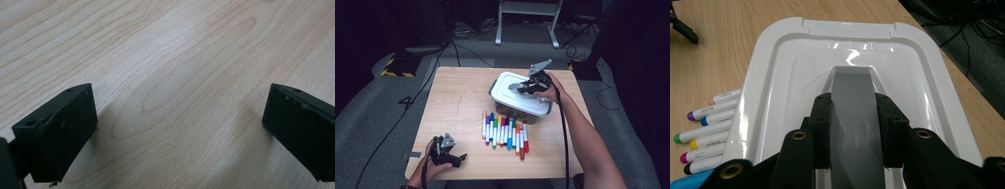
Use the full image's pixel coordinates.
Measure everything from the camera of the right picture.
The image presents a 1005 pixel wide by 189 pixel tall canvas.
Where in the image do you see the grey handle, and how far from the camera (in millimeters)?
(853,102), 92 millimeters

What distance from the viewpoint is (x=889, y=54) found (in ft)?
0.588

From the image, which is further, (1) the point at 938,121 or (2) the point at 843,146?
(1) the point at 938,121

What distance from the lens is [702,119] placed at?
241 mm

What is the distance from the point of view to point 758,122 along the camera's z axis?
0.117 meters

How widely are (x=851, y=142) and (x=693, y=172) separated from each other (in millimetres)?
236

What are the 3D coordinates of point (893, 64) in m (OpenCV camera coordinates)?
(0.057, -0.030, 0.176)

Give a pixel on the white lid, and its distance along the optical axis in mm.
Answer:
[765, 78], 134 mm

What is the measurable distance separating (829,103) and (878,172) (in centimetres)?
3.9

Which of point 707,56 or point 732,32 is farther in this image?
point 732,32

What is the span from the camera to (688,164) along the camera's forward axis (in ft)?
0.698

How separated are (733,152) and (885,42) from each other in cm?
16.6

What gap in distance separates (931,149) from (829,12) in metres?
0.389

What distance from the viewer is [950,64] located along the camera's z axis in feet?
1.124

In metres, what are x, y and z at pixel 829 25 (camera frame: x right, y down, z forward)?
(-0.008, -0.071, 0.175)

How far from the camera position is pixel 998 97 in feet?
3.593

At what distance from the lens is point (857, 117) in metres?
0.086

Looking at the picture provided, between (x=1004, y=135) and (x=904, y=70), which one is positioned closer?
(x=904, y=70)

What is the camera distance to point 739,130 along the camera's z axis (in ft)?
0.343
